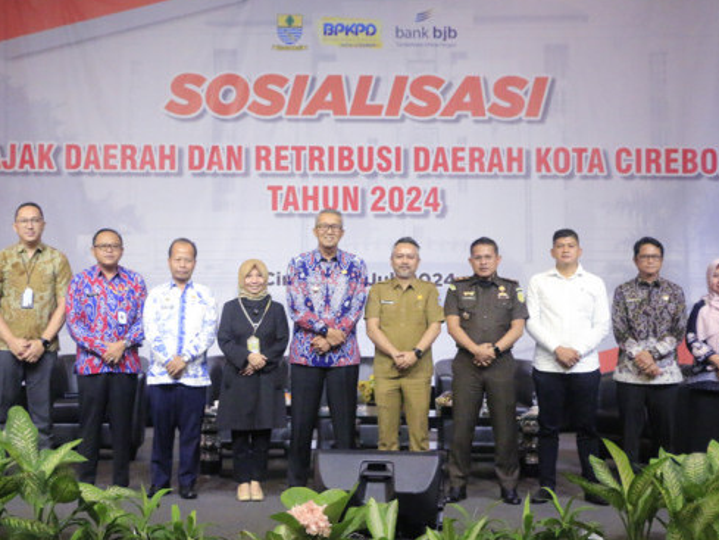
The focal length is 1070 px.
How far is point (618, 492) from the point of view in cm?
369

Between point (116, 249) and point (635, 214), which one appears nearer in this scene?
point (116, 249)

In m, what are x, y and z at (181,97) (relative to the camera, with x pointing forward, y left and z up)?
(6.95, 1.16, 1.12)

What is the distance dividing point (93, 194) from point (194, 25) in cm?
129

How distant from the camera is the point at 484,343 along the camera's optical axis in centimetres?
493

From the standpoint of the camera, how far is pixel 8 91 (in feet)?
22.7

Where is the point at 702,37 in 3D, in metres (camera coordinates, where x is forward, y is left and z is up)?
(6.99, -2.24, 1.52)

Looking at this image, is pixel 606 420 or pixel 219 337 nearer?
pixel 219 337

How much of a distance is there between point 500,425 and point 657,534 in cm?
101

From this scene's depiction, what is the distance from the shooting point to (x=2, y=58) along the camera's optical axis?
6.94 m

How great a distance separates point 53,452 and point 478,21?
436cm

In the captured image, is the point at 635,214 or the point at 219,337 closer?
the point at 219,337

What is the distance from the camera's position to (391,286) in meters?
5.06

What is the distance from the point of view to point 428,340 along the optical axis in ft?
16.2

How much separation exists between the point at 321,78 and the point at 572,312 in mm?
2798

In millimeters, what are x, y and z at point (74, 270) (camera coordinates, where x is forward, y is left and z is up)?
(6881, 1842, 0)

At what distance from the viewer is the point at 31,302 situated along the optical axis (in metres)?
4.81

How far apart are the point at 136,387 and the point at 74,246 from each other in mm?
2273

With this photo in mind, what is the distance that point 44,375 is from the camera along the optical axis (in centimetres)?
482

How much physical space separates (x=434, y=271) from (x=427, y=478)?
3201mm

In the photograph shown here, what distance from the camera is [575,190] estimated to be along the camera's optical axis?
6.98m
